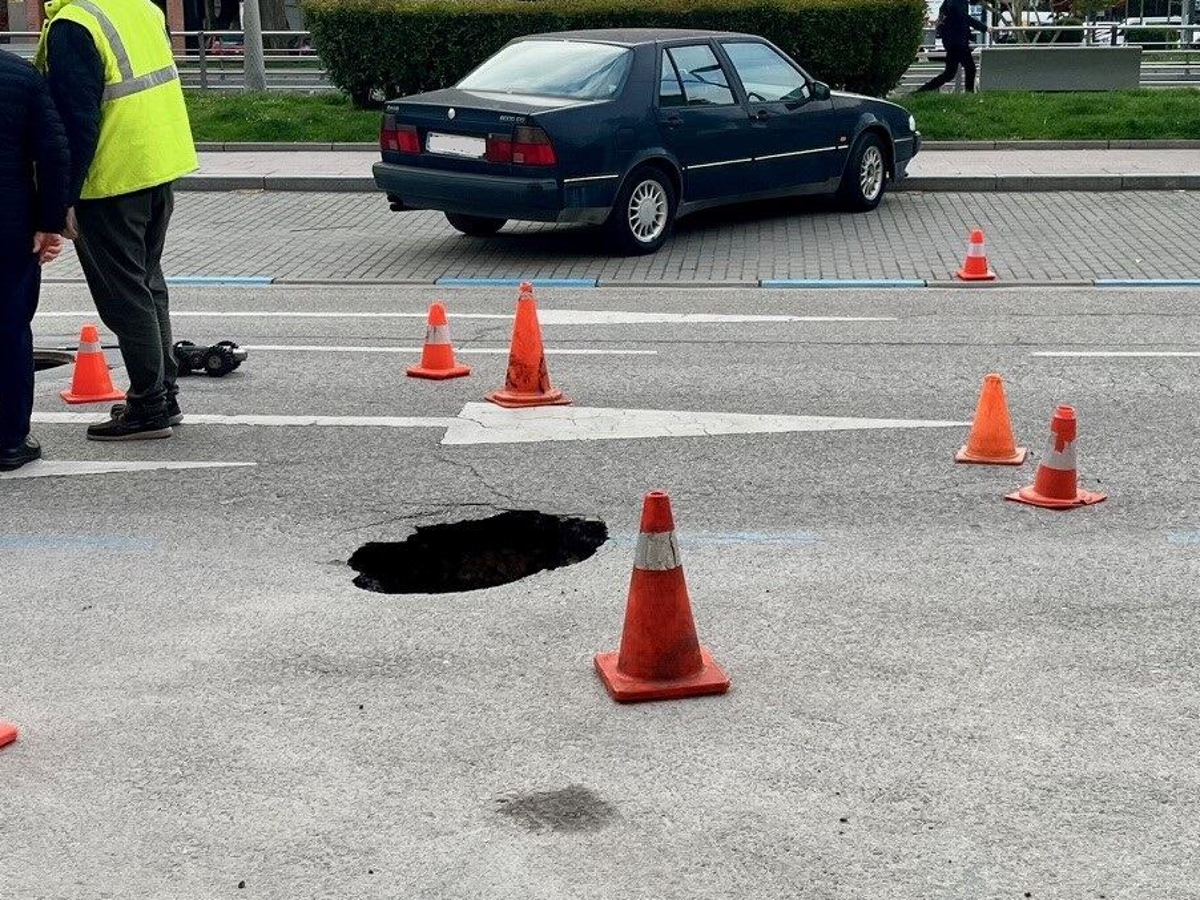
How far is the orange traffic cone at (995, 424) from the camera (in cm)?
684.0
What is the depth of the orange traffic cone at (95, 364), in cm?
819.5
